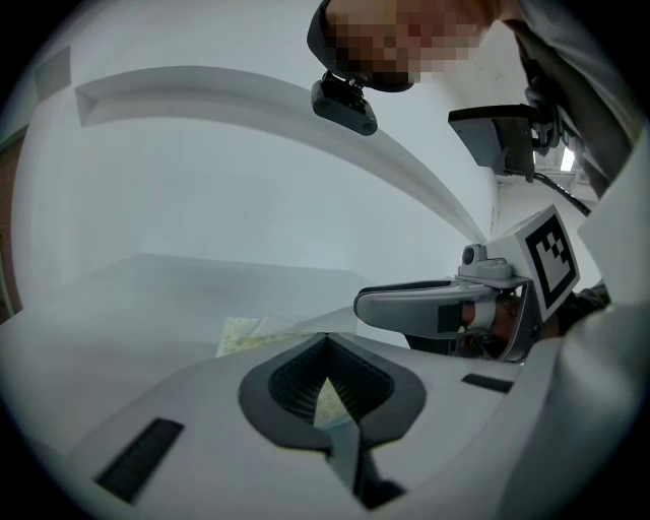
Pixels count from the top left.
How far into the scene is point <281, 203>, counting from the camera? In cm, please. 65.1 centimeters.
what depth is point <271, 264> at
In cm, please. 69.8 centimeters.
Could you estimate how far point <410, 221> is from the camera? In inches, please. 42.4 inches.
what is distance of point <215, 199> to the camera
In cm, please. 52.4 centimeters.
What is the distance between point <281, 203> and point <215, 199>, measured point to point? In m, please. 0.281 meters.
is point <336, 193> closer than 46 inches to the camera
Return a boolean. True
